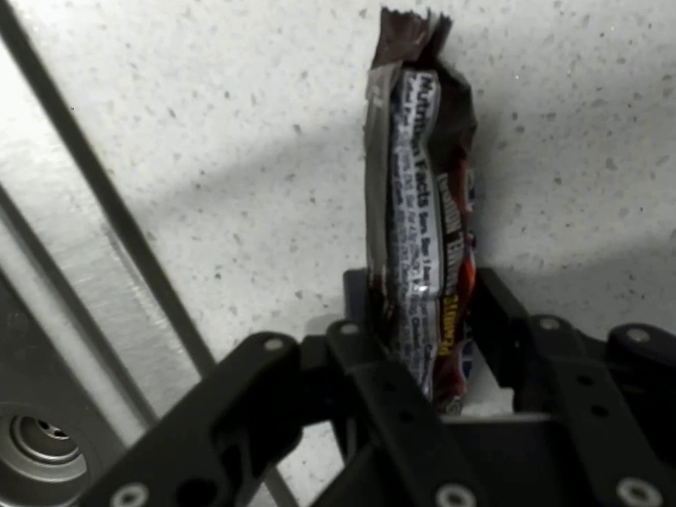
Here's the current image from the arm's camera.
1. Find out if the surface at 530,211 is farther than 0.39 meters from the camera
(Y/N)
N
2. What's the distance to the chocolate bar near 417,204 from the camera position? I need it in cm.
13 centimeters.
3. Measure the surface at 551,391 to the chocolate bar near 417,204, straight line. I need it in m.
Roughly 0.05 meters in a straight line.
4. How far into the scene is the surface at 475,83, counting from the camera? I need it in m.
Roughly 0.15 meters from the viewpoint.
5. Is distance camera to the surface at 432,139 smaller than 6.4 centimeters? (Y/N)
N
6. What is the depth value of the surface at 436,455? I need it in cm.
8 centimeters from the camera.
